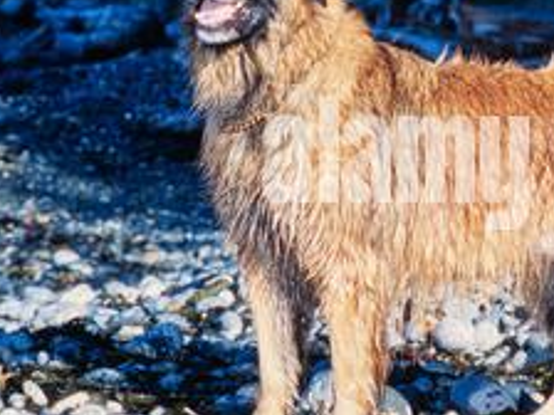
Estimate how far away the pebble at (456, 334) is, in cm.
552.3
